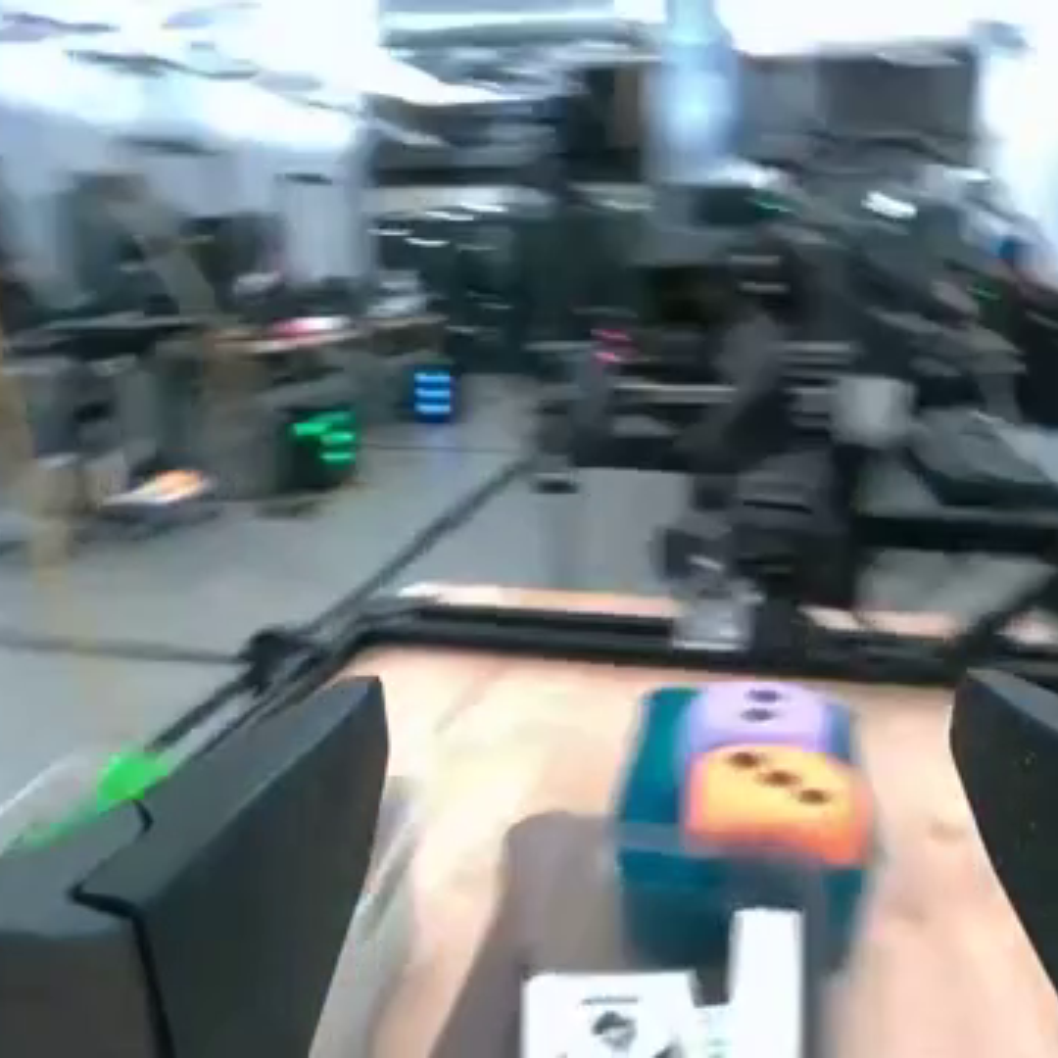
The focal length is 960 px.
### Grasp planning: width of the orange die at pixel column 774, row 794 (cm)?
Somewhere near 8.5 centimetres.

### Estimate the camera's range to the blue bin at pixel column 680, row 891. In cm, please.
Depth: 43.6 centimetres.

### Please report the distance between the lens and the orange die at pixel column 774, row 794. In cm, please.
I'd say 45.4 centimetres.

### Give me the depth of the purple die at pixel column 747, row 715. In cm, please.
54.0 centimetres, roughly.

